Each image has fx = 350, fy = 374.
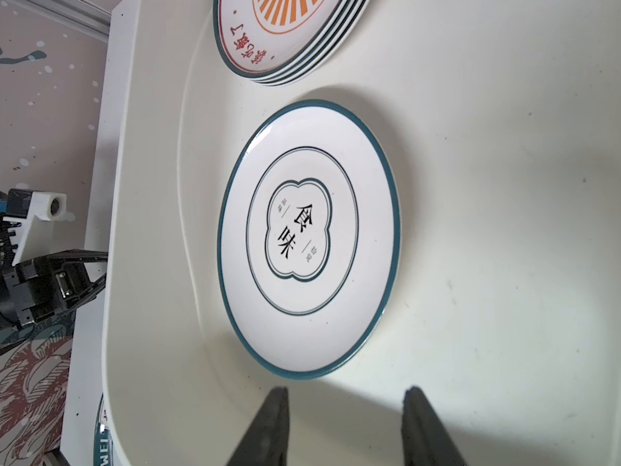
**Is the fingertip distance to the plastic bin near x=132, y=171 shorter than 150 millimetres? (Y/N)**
N.

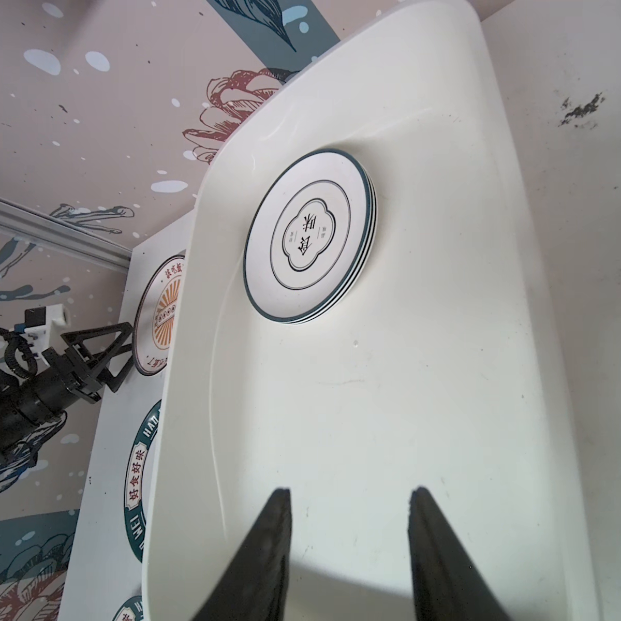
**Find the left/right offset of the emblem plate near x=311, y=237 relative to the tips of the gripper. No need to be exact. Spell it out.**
Left: thirty-six millimetres.

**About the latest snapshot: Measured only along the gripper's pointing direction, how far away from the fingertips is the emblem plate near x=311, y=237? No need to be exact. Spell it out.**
Three hundred two millimetres.

